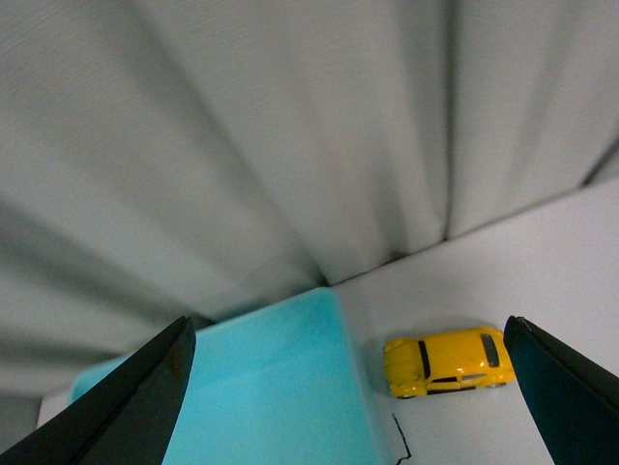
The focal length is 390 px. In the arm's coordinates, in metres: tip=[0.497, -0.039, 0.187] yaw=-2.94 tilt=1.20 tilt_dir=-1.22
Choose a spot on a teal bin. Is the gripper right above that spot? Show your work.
Teal bin: at (280, 392)
Spot straight below the gripper: (432, 456)
Offset right in the picture ≈ -0.128 m
Offset up in the picture ≈ 0.057 m
Picture right, in the arm's axes = (cos(yaw), sin(yaw)) = (cos(-2.94), sin(-2.94)) = (-0.980, -0.200)
Picture up, in the arm's axes = (-sin(yaw), cos(yaw)) = (0.200, -0.980)
Move = offset right × picture right + offset up × picture up = -0.128 × (-0.980, -0.200) + 0.057 × (0.200, -0.980) = (0.137, -0.030) m
Goal = tip + move = (0.497, -0.039) + (0.137, -0.030) = (0.634, -0.069) m
Length of the move = √(0.137² + (-0.030)²) = 0.140 m
Lined up (within 0.02 m)? 0.140 ≥ 0.02, so no
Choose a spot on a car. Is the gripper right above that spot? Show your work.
Car: at (465, 358)
Spot straight below the gripper: (432, 456)
Offset right in the picture ≈ 0.038 m
Offset up in the picture ≈ 0.058 m
Picture right, in the arm's axes = (cos(yaw), sin(yaw)) = (cos(-2.94), sin(-2.94)) = (-0.980, -0.200)
Picture up, in the arm's axes = (-sin(yaw), cos(yaw)) = (0.200, -0.980)
Move = offset right × picture right + offset up × picture up = 0.038 × (-0.980, -0.200) + 0.058 × (0.200, -0.980) = (-0.026, -0.064) m
Goal = tip + move = (0.497, -0.039) + (-0.026, -0.064) = (0.471, -0.103) m
Length of the move = √((-0.026)² + (-0.064)²) = 0.069 m
Lined up (within 0.02 m)? 0.069 ≥ 0.02, so no
